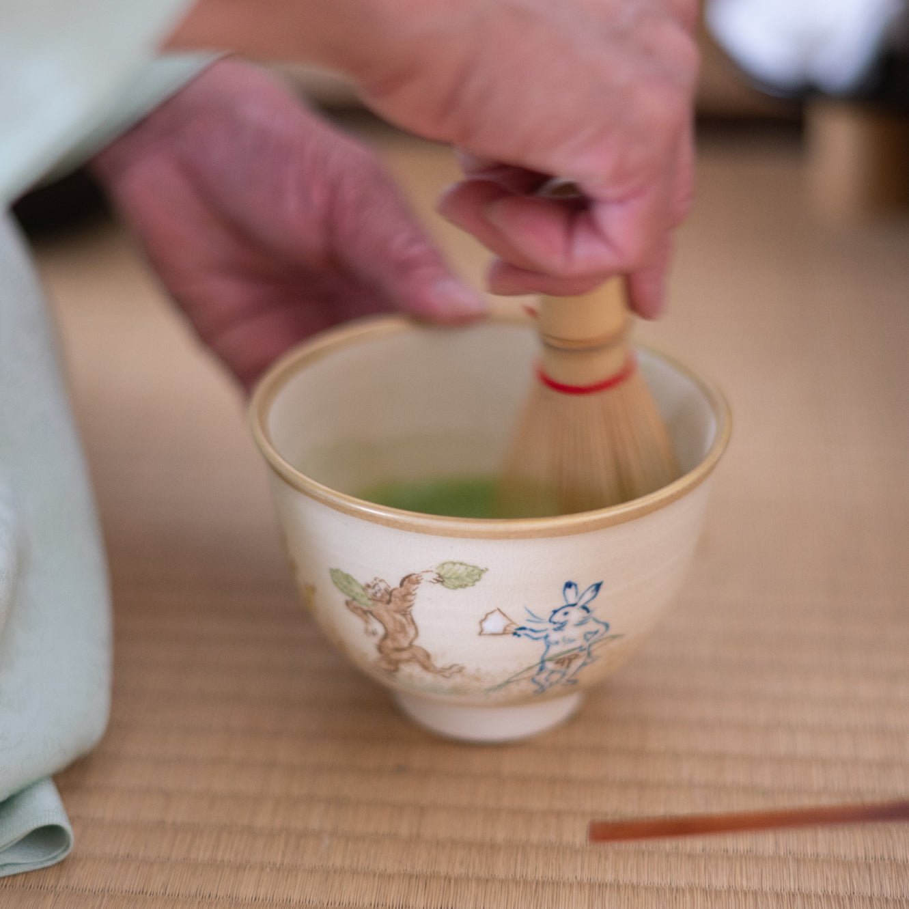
(1) In this picture, how far from the camera is the matcha bowl? Reply in plain English.
Solution: I'd say 38.4 cm.
(2) Width across the matcha bowl, please. Reply in plain English.
Solution: Around 11.4 cm, I'd say.
(3) What is the length of the bowl foot at its widest or tallest, whichever is longer? Reply in plain English.
Solution: I make the bowl foot about 4.5 cm.
(4) How far is it from the bamboo whisk at (x=586, y=414) over to the matcha bowl at (x=466, y=563)? Reply in plain English.
Solution: I'd say 6.9 cm.
(5) In the actual world, the bowl rim at (x=444, y=521) is how far from the red thread on whisk at (x=592, y=387)? Reply in plain English.
Solution: Roughly 7.3 cm.
(6) Measure longest side of the bowl rim at (x=444, y=521). Reply in plain English.
Solution: Probably 11.0 cm.
